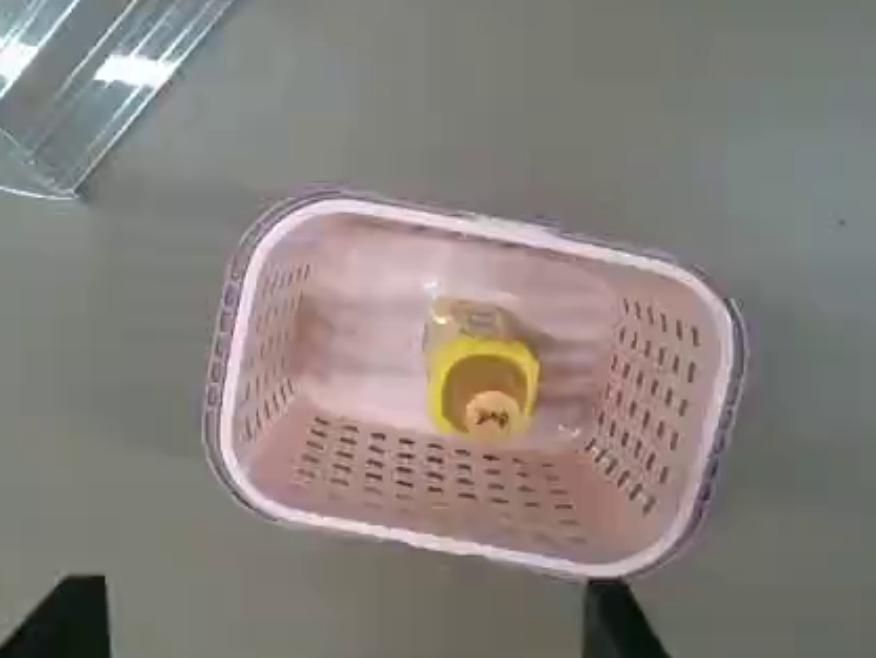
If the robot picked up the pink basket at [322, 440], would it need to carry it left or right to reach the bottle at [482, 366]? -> Right.
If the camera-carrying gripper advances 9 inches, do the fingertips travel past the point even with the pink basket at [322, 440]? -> No.
